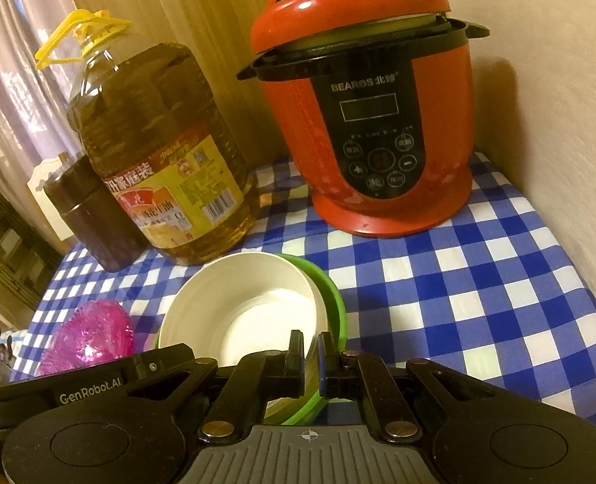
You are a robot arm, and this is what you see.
Camera distance of the surface at <209, 345>? (Unit: cm) Round it.

20 centimetres

closest to cam between the surface at <403, 155> and the surface at <248, 319>?

The surface at <248, 319>

Find the distance between the surface at <130, 390> and the camera. (Unit: cm) Round it.

7 centimetres

What is the depth value of the surface at <460, 334>? (Unit: cm) Round it.

22 centimetres

What depth would a depth sensor at the camera report for the surface at <302, 96>? (Unit: cm) Round it.

23 centimetres

For this image, determine the depth of the surface at <325, 122>. (Unit: cm) Round it.

24 centimetres

Estimate the true distance between the surface at <325, 122> and the surface at <248, 319>. (Unit: cm) Round it.

16 centimetres

How far apart, point to point, are the surface at <130, 390> and the surface at <209, 345>? (Unit: cm) Round it.

14 centimetres

